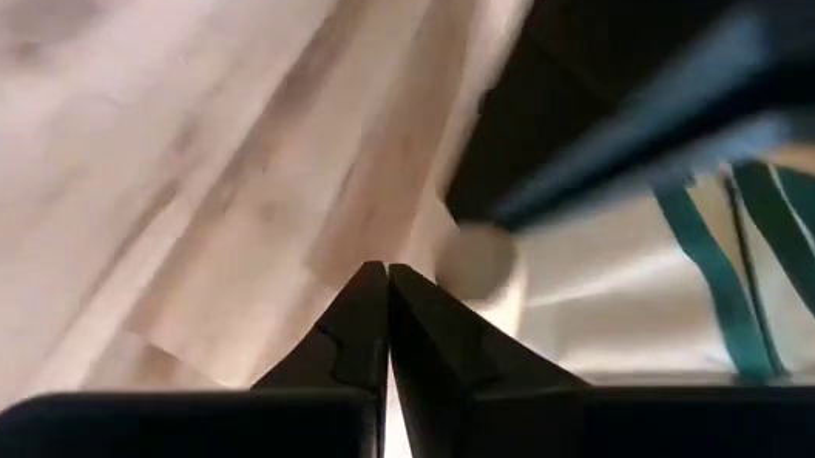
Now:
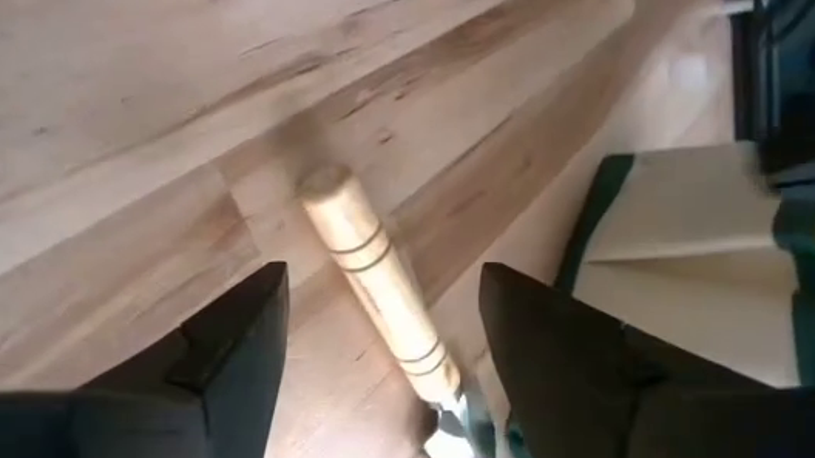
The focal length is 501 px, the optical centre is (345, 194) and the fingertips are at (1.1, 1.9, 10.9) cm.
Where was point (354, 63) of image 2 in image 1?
[206, 170]
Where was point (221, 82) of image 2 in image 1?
[93, 260]
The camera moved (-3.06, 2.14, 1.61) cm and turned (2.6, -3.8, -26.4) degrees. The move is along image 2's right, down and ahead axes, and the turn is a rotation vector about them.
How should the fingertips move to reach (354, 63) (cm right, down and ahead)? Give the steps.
Same point in image 1: (206, 170)
Lens distortion: small
With the camera's turn undone = (206, 170) rotated by (-2.6, 3.8, 26.4) degrees = (260, 141)
Shift in x = 260 − 354 = -94 px
Pixels from centre = 260 − 345 = -85 px
Depth = (focal length × move right − pixels from centre × move ahead) ÷ shift = (501 × (-3.06) − (-85) × 1.61) ÷ (-94) = (-1533.06 − (-136.85)) ÷ (-94) = -1396.21 ÷ (-94) = 14.9 cm
Right of the camera = (x − centre x) × depth ÷ focal length = (354 − 345) × 14.9 ÷ 501 = 0.3 cm
Down from the camera = (y − centre y) × depth ÷ focal length = (63 − 194) × 14.9 ÷ 501 = -3.9 cm
From the fingertips = (right, down, depth) − fingertips = (0.3, -3.9, 14.9) − (1.1, 1.9, 10.9) = (-0.8, -5.8, 4.0) cm
Between the fingers? no
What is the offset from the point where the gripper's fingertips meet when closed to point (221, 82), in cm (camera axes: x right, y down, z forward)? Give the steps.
Same point in image 1: (93, 260)
Lens distortion: small
With the camera's turn undone = (93, 260) rotated by (-2.6, 3.8, 26.4) degrees = (124, 172)
Shift in x = 124 − 221 = -97 px
Pixels from centre = 124 − 345 = -221 px
Depth = (focal length × move right − pixels from centre × move ahead) ÷ shift = (501 × (-3.06) − (-221) × 1.61) ÷ (-97) = (-1533.06 − (-355.81)) ÷ (-97) = -1177.25 ÷ (-97) = 12.1 cm
Right of the camera = (x − centre x) × depth ÷ focal length = (221 − 345) × 12.1 ÷ 501 = -3.0 cm
Down from the camera = (y − centre y) × depth ÷ focal length = (82 − 194) × 12.1 ÷ 501 = -2.7 cm
From the fingertips = (right, down, depth) − fingertips = (-3.0, -2.7, 12.1) − (1.1, 1.9, 10.9) = (-4.1, -4.6, 1.2) cm
Between the fingers? no
